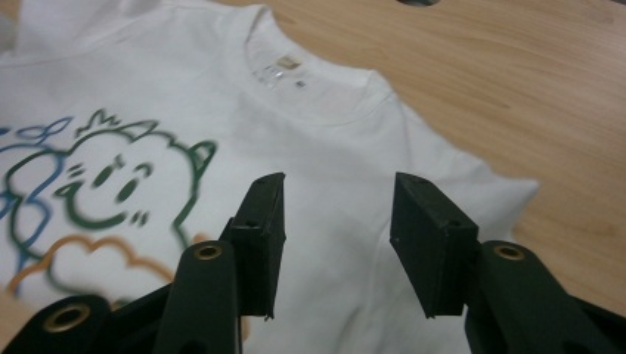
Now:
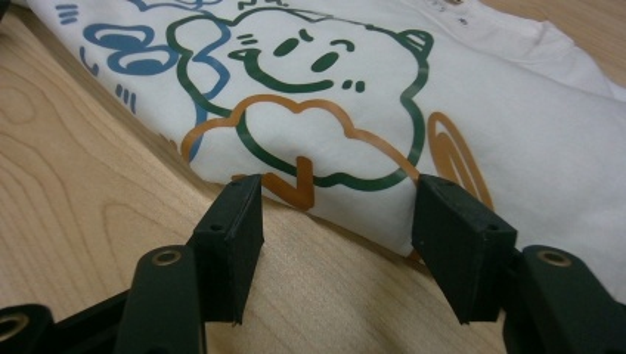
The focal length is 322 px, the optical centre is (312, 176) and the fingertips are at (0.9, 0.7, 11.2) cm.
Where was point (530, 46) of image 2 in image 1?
[359, 98]
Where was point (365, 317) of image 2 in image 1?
out of view
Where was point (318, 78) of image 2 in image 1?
[116, 211]
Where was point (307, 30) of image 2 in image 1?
[123, 154]
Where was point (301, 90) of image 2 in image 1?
[101, 226]
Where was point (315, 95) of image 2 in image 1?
[110, 230]
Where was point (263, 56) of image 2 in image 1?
[82, 190]
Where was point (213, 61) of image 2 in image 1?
[40, 202]
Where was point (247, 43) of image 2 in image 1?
[73, 176]
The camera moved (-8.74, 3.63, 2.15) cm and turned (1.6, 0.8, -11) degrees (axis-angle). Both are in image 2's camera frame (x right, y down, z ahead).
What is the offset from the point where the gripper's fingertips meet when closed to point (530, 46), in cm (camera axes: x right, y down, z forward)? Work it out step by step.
Match in image 1: (359, 98)
Lens distortion: small
Without the rotation = (359, 98) rotated by (-1.6, -0.8, 11) degrees = (367, 117)
Parallax in x = 367 - 530 = -163 px
Pixels from centre = 367 - 312 = 55 px
Depth = (focal length · move right - pixels from centre · move ahead) / parallax = (322 · (-8.74) - 55 · 2.15) / (-163) = (-2814.28 - 118.25) / (-163) = -2932.53 / (-163) = 18.0 cm
Right of the camera ≈ 12.3 cm
Down from the camera ≈ -7.4 cm
From the fingertips = (right, down, depth) - fingertips = (12.3, -7.4, 18.0) - (0.9, 0.7, 11.2) = (11.4, -8.1, 6.8) cm
Would closing now pinch that exact spot? no
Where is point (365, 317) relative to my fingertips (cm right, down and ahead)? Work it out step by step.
Match in image 1: out of view, so can't triangulate
Depth by eye ≈ 10.4 cm
Right of the camera = (x - centre x) · depth / focal length = (365 - 312) · 10.4 / 322 = 1.7 cm
Down from the camera = (y - centre y) · depth / focal length = (317 - 176) · 10.4 / 322 = 4.6 cm
From the fingertips = (right, down, depth) - fingertips = (1.7, 4.6, 10.4) - (0.9, 0.7, 11.2) = (0.8, 3.9, -0.8) cm
Would closing now pinch that exact spot? no
